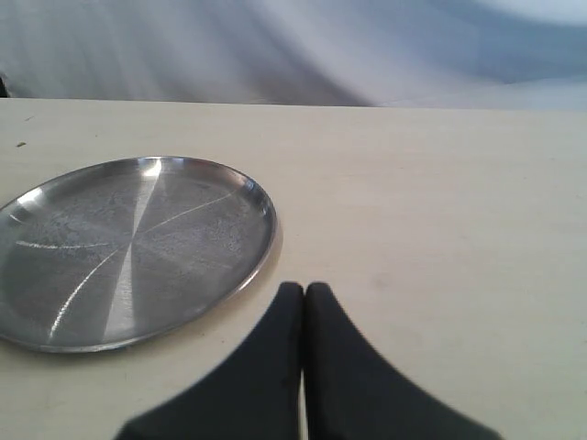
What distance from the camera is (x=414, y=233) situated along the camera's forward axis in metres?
0.417

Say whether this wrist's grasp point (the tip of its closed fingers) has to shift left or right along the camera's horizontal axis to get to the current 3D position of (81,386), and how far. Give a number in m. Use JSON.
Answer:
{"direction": "left", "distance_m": 0.137}

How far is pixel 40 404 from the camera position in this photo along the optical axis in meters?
0.282

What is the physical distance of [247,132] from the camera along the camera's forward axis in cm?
59.8

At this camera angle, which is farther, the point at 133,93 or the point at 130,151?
the point at 133,93

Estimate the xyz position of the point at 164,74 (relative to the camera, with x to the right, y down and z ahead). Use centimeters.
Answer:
(-30.7, -30.4, 109.1)

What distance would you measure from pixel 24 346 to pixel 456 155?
46.6cm

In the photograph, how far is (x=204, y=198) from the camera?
460 millimetres

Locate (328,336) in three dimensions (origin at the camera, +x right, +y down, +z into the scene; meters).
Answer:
(0.007, 0.026, 0.087)

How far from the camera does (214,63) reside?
106.4cm

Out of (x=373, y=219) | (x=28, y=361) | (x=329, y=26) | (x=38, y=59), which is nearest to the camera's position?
(x=28, y=361)

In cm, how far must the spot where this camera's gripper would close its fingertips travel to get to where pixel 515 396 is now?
23.0

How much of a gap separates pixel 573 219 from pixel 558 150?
146 millimetres

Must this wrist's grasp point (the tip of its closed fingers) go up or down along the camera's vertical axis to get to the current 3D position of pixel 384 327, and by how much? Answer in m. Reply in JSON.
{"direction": "down", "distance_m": 0.058}

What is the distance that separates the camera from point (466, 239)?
409 millimetres

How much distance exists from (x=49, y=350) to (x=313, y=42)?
2.810 feet

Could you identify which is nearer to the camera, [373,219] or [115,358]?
[115,358]

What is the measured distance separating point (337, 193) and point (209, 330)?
20.8 cm

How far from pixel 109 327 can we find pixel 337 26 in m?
0.829

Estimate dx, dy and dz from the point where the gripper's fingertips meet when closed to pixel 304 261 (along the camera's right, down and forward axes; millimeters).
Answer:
(9, 18, 267)

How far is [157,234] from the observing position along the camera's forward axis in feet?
1.358

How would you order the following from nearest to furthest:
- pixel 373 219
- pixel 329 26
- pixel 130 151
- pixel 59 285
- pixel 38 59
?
1. pixel 59 285
2. pixel 373 219
3. pixel 130 151
4. pixel 329 26
5. pixel 38 59

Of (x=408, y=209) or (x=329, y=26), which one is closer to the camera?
(x=408, y=209)

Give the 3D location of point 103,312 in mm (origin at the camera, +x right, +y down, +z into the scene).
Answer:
(-141, 82, 338)

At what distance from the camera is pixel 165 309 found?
33.9 cm

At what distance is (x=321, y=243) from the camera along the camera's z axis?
407 mm

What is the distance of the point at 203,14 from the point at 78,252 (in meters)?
0.766
